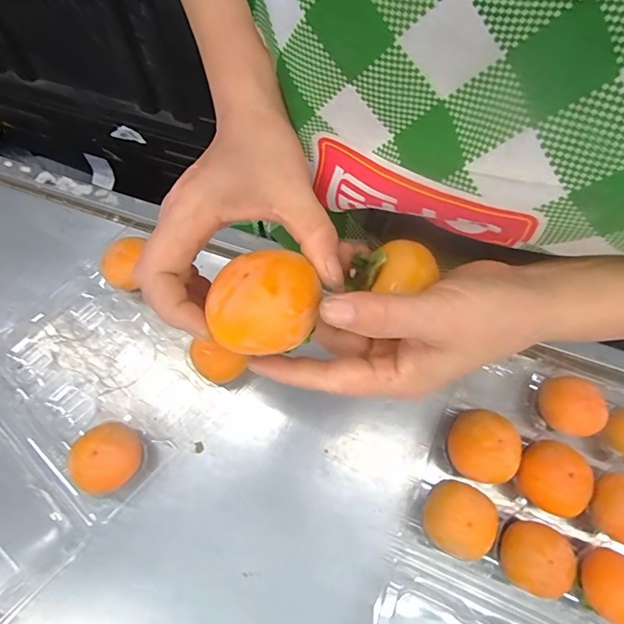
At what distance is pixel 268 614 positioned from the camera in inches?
13.70

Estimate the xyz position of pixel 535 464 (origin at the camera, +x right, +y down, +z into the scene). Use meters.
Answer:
(0.186, 0.127, 0.351)

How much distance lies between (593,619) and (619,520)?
84 millimetres

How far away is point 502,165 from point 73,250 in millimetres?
429

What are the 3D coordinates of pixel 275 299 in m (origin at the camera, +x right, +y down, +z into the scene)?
(-0.016, -0.006, 0.186)

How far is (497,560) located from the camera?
0.34 metres

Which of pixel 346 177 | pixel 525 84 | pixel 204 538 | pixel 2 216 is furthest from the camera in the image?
pixel 2 216

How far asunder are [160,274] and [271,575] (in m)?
0.29

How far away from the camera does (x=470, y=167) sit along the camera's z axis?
0.18 metres

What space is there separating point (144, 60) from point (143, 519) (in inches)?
19.03

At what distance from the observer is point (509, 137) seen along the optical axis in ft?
0.56

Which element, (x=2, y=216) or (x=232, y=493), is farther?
(x=2, y=216)

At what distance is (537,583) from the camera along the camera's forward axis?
1.045ft

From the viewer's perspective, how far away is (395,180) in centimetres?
21.1

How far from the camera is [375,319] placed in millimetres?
181

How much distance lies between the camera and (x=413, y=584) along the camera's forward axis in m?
0.34

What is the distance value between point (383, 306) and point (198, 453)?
27.9cm

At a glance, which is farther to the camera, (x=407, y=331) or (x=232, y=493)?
(x=232, y=493)

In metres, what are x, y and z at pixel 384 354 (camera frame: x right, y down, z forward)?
(0.037, 0.022, 0.217)

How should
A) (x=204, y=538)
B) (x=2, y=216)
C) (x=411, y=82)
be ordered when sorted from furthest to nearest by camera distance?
(x=2, y=216)
(x=204, y=538)
(x=411, y=82)

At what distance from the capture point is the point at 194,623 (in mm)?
346

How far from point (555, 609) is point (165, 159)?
671 millimetres

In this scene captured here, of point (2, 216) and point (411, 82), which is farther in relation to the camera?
point (2, 216)
